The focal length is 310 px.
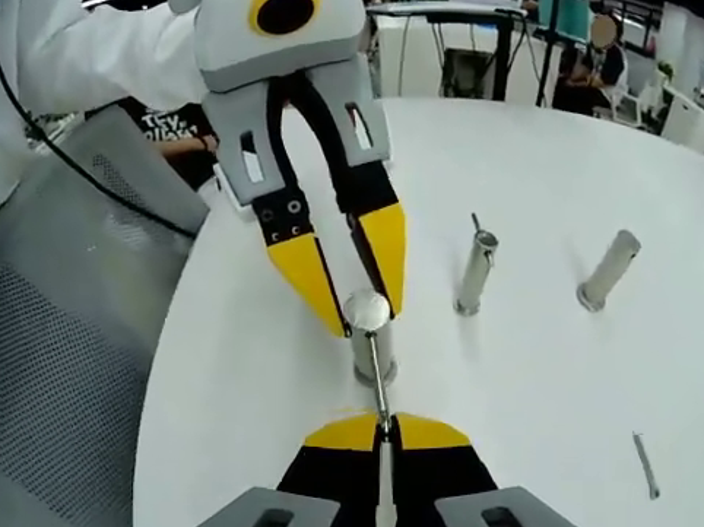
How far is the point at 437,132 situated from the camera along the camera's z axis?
0.372 meters

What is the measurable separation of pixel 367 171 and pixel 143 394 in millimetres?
259

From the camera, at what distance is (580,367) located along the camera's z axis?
0.153 m

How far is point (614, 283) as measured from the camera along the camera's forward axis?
15.7 cm

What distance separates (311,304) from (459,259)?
140 mm

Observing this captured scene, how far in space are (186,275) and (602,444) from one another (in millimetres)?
340

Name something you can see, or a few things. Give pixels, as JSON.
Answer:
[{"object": "cotter pin", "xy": [380, 378]}]

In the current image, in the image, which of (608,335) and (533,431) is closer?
(533,431)

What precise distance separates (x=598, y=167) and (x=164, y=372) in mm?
530

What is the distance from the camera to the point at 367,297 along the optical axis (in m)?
0.130

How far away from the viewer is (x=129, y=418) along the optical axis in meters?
0.187

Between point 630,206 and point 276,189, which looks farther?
point 630,206

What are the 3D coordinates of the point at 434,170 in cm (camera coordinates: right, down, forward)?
(8.6, -9.9, 30.9)

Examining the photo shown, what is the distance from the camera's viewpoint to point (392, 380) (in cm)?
16.8

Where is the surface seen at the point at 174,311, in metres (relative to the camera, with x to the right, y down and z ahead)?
(-0.147, 0.038, 0.223)

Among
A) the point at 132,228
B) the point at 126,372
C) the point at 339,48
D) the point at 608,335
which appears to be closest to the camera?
the point at 339,48

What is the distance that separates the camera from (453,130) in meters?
0.372

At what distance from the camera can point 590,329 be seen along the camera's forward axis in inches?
6.66
